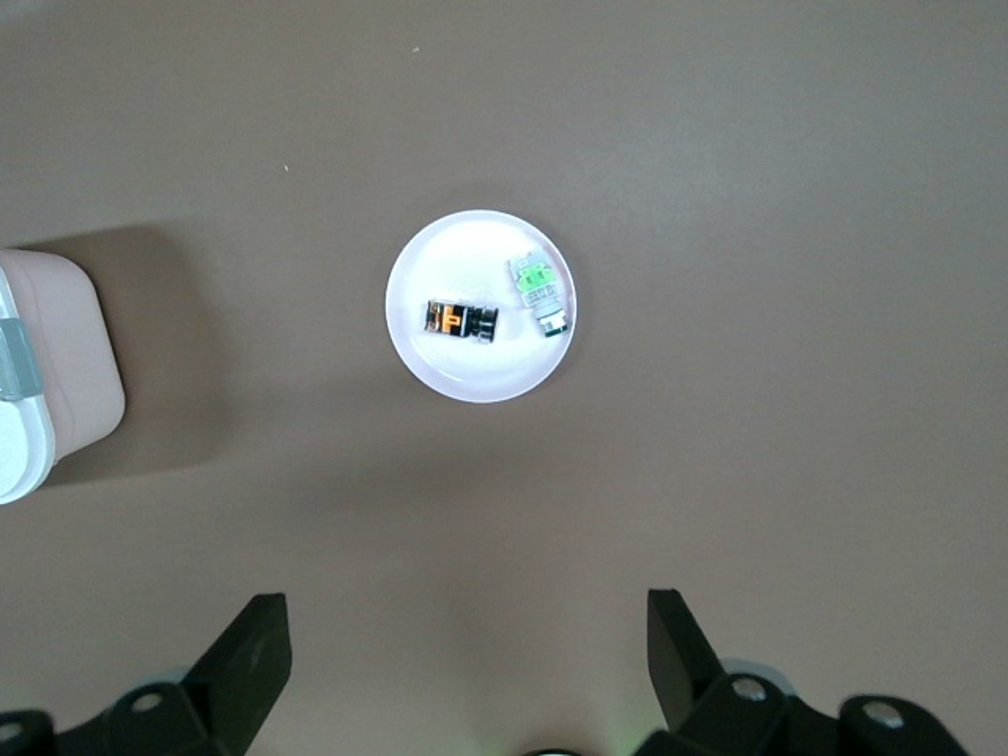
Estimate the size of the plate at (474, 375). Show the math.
Real size ≈ 18.5 cm
Edges: (481, 210), (481, 402)
Size in the image = 402 − 210 = 192 px
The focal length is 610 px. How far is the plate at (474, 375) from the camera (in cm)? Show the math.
Distance = focal length × real size / size in the image = 610 × 18.5 / 192 = 58.8 cm
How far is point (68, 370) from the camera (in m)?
0.553
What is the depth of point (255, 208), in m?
0.602
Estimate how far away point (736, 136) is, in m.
0.556
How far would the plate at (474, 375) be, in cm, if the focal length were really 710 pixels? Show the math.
Distance = focal length × real size / size in the image = 710 × 18.5 / 192 = 68.4 cm
